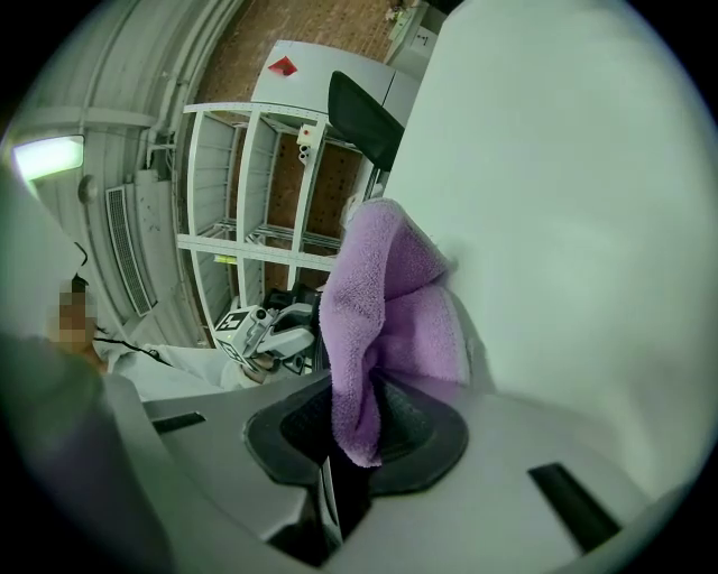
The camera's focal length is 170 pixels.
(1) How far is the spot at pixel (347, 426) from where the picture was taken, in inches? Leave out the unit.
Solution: 3.0
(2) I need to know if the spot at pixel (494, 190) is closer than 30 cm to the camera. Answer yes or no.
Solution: Yes.
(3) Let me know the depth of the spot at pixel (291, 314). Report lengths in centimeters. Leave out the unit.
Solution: 25.5
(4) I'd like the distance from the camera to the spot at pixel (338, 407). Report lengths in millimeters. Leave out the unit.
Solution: 78
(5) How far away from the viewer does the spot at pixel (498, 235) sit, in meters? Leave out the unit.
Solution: 0.107
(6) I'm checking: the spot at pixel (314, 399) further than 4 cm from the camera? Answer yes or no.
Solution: Yes.
